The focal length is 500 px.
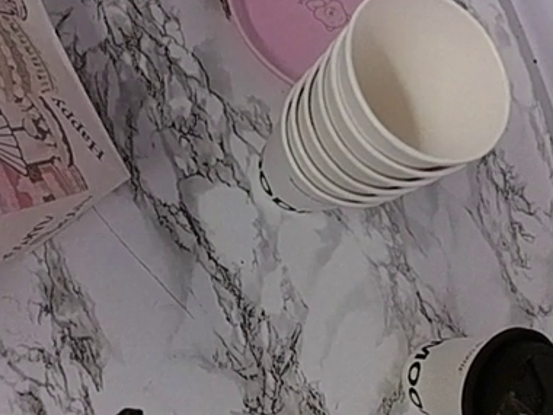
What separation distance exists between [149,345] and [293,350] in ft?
0.352

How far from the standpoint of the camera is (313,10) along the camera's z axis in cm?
41.8

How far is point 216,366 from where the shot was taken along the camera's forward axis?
35.2cm

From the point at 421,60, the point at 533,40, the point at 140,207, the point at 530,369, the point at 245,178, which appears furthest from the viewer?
the point at 533,40

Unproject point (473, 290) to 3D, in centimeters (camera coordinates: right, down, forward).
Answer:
(17.7, 7.6, 42.5)

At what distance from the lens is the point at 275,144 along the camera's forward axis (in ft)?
0.998

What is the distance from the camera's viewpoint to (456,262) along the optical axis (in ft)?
1.392

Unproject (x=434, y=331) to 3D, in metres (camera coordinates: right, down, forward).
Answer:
(0.134, 0.107, 0.407)

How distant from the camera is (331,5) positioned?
1.392ft

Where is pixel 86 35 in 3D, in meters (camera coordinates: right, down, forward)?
(-0.152, -0.133, 0.363)

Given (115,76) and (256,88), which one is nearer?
(115,76)

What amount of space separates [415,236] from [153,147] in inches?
8.92

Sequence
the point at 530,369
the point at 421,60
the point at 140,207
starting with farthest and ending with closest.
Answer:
the point at 140,207 > the point at 530,369 > the point at 421,60

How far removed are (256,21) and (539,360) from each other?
0.339m

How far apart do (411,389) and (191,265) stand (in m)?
0.195

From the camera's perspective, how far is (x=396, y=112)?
0.905 ft

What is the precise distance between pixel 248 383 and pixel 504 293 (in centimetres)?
25.2

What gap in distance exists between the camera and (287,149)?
0.911 feet

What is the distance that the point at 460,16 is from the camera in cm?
22.3

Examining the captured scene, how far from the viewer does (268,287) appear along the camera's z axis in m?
0.373

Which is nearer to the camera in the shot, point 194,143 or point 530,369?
point 530,369

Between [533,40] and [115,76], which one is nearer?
[115,76]

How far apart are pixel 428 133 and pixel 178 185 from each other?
0.624ft
